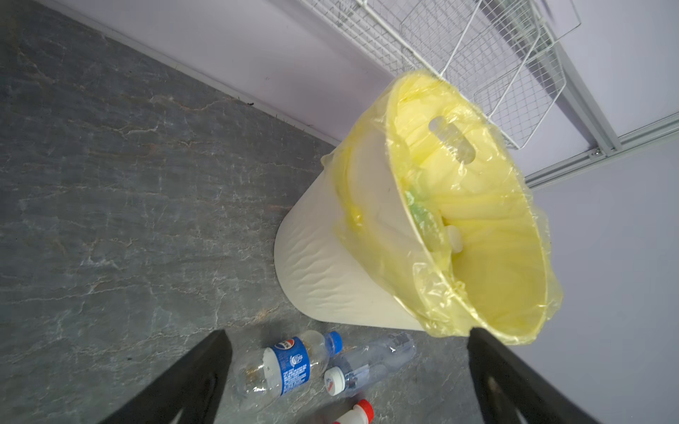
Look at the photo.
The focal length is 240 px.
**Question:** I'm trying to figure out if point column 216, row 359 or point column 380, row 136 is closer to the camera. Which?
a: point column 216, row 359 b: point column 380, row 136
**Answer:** a

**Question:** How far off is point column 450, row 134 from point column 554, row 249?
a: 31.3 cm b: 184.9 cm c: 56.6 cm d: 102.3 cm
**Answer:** c

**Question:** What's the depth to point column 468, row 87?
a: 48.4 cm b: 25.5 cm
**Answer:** a

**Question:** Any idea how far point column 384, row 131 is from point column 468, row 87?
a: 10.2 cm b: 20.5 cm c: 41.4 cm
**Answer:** c

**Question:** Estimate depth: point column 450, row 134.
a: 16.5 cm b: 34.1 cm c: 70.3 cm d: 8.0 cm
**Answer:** b

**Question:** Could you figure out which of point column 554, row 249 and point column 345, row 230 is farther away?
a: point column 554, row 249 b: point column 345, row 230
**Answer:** a

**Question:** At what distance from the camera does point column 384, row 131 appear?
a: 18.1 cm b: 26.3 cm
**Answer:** a

